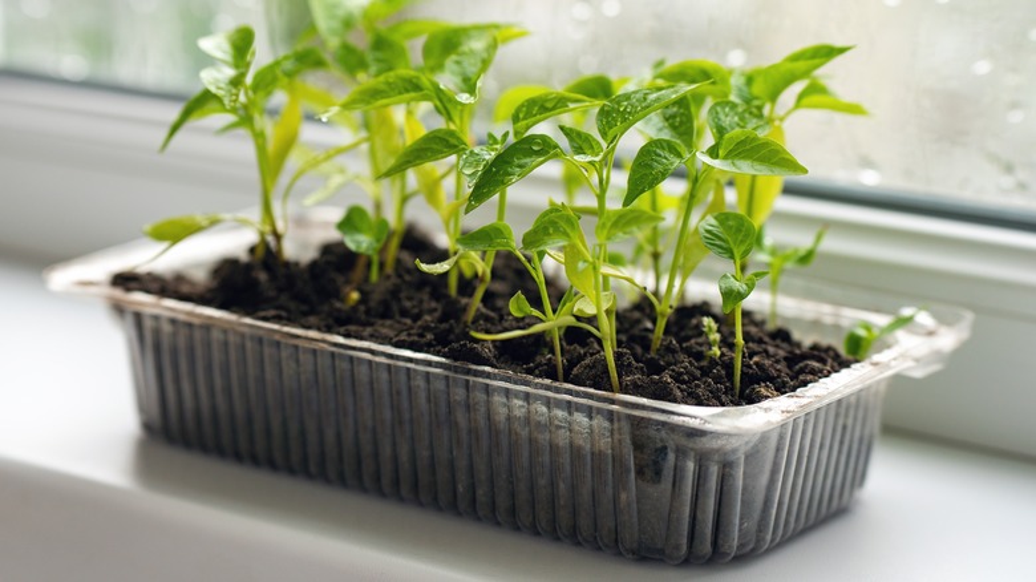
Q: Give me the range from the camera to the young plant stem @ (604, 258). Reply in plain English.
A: It's about 47.3cm away.
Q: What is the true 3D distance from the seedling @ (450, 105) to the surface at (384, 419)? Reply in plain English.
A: It comes to 7.9cm.
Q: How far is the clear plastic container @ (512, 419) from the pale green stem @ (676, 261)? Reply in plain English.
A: It's about 5.4cm.
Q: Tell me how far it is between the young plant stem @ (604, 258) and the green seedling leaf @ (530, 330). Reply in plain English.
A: approx 3.0cm
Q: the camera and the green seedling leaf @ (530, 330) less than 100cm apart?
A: yes
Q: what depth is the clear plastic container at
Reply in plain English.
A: Around 46.6cm.
